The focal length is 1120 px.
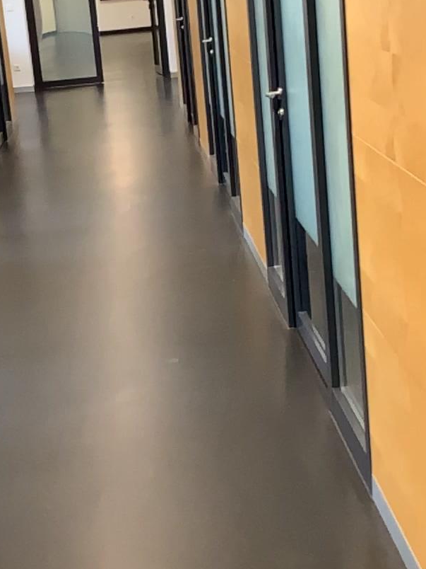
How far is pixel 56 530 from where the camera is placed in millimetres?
3281

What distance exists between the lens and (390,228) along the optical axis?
106 inches

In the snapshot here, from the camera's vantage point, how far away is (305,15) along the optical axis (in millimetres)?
4113

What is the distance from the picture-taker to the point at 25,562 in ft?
10.2

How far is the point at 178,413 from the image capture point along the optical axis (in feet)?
13.2

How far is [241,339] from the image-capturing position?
4.75 m

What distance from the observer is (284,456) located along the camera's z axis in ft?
12.0
